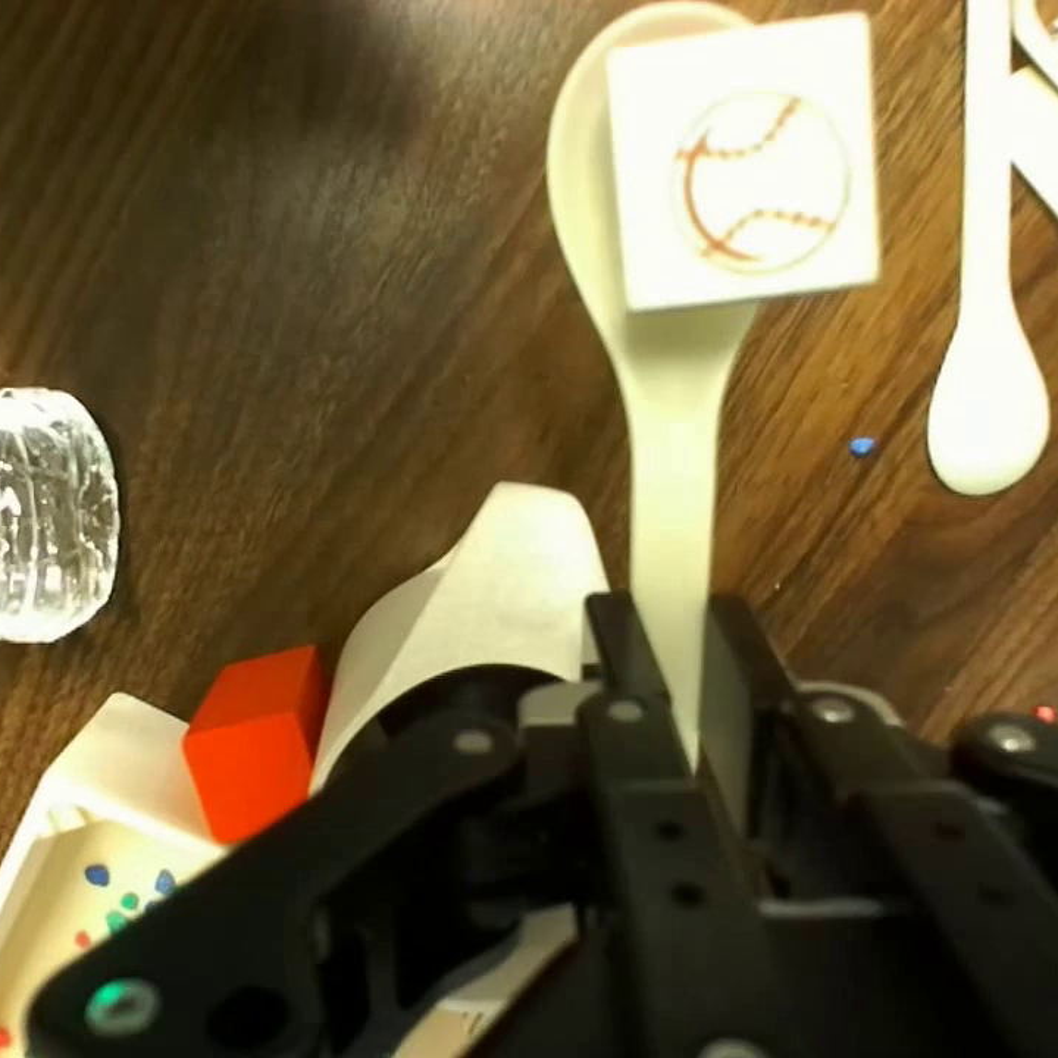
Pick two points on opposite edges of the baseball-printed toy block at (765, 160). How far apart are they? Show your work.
Real span ≈ 3.0 cm
Opposite edges: (615, 176), (872, 149)
Apparent span = sqrt((872 - 615)^2 + (176 - 149)^2) = 258 px
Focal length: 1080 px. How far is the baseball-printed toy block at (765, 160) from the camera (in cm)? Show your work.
Distance from the camera = focal length * real span / apparent span = 1080 * 3.0 / 258 = 12.6 cm
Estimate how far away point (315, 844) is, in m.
0.103
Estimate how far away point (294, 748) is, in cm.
26.4
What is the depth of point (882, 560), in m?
0.329
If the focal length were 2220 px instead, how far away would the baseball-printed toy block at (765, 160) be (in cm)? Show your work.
Distance from the camera = focal length * real span / apparent span = 2220 * 3.0 / 258 = 25.8 cm
